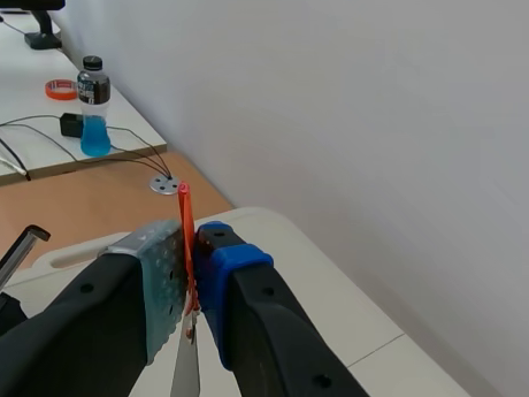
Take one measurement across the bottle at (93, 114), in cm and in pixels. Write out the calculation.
Real size ≈ 22.1 cm
Opposite edges: (93, 56), (93, 155)
Size in the image = 155 - 56 = 99 px
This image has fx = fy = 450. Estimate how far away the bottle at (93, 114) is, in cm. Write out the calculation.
Depth = focal length · real size / size in the image = 450 · 22.1 / 99 = 100.5 cm
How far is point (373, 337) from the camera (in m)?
0.52
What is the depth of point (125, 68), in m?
1.25
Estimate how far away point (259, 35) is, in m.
0.80
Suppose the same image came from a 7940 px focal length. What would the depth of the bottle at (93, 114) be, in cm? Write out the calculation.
Depth = focal length · real size / size in the image = 7940 · 22.1 / 99 = 1772.5 cm
